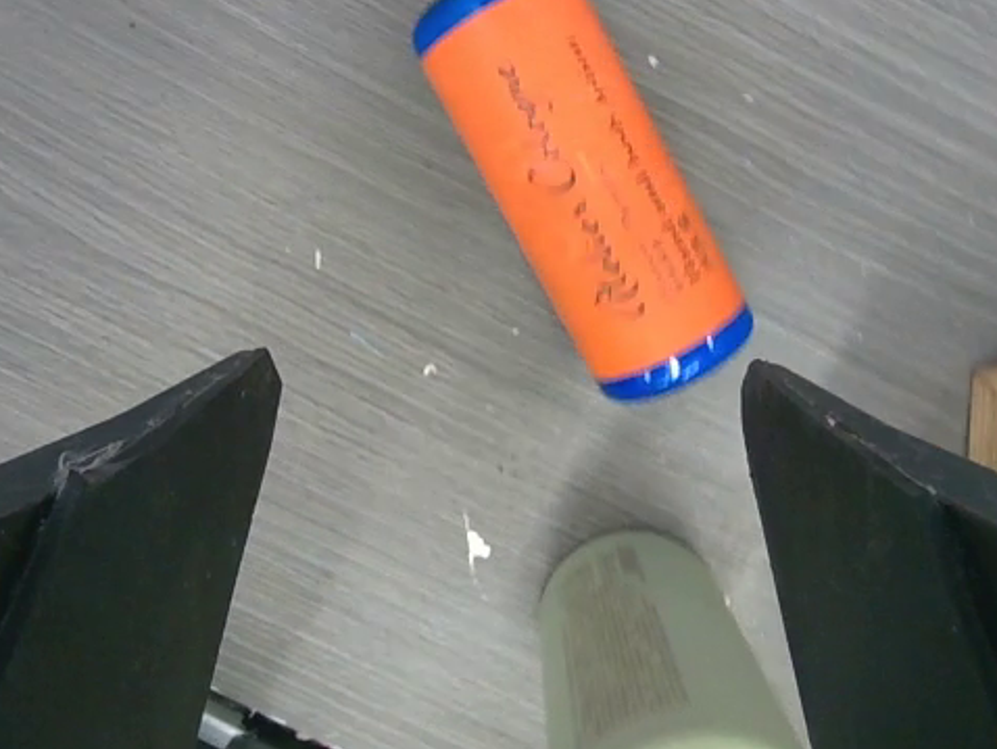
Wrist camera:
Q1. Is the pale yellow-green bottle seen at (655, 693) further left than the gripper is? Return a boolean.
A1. False

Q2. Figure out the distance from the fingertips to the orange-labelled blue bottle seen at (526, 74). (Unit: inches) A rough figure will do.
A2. Roughly 4 in.

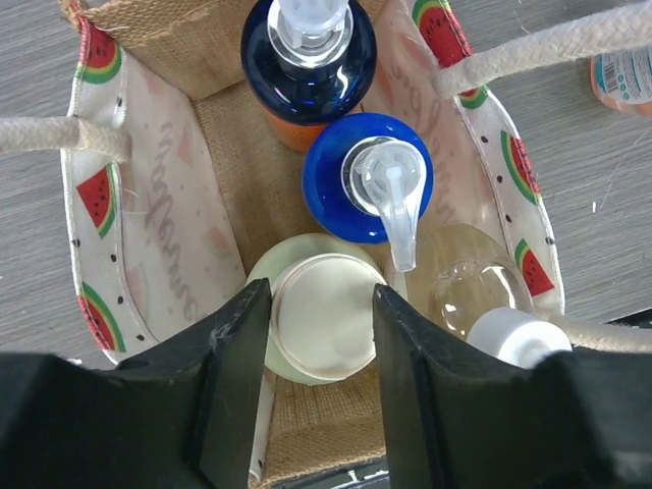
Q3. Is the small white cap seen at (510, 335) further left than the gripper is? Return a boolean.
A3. False

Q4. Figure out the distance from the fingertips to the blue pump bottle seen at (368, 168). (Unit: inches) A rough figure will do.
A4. Roughly 2 in.

